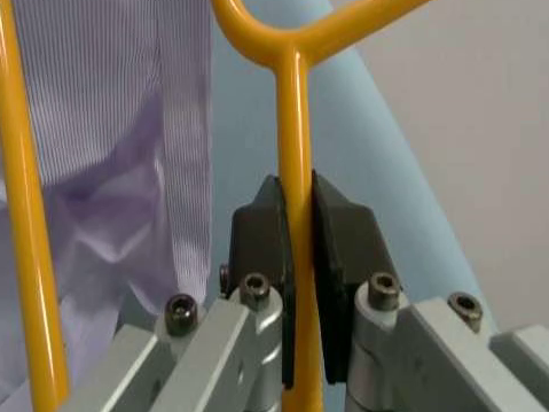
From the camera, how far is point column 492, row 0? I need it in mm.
~543 millimeters
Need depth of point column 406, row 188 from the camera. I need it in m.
~0.492 meters
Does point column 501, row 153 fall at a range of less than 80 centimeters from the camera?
yep
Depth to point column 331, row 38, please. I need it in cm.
~12.9 centimeters
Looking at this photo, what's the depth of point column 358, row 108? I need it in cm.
~49.9 centimeters
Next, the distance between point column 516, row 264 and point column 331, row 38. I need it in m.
~0.574 meters
